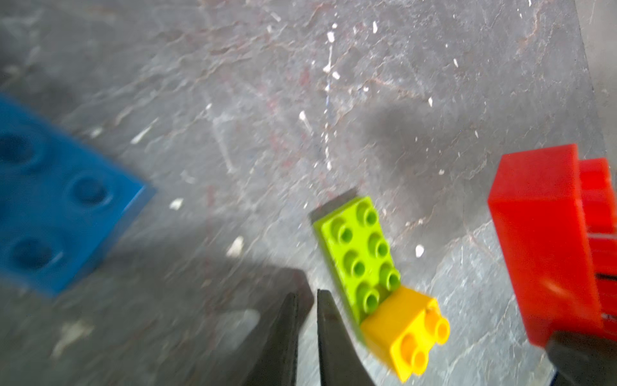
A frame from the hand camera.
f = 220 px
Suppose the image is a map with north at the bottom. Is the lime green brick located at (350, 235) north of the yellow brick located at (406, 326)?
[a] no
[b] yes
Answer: a
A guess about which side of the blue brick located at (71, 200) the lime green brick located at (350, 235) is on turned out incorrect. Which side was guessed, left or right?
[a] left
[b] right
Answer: a
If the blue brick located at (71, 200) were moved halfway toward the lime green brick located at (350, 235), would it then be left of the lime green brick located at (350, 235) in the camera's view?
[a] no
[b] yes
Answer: b
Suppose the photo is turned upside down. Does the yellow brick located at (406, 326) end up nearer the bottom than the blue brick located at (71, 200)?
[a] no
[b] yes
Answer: a
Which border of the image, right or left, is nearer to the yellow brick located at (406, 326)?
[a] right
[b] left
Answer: a
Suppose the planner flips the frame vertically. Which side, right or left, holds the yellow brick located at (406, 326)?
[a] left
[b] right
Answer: b
